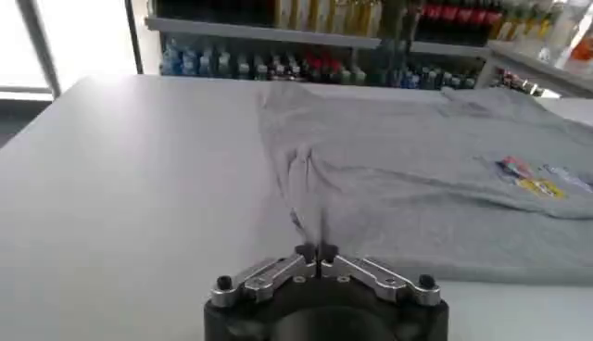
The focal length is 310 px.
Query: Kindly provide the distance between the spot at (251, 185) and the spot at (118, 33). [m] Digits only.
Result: 1.74
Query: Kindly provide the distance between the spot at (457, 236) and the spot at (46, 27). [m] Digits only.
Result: 2.04
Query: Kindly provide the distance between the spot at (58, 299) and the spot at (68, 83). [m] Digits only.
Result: 1.96
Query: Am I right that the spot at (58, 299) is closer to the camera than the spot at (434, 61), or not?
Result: Yes
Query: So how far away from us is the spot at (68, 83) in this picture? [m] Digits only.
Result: 1.68
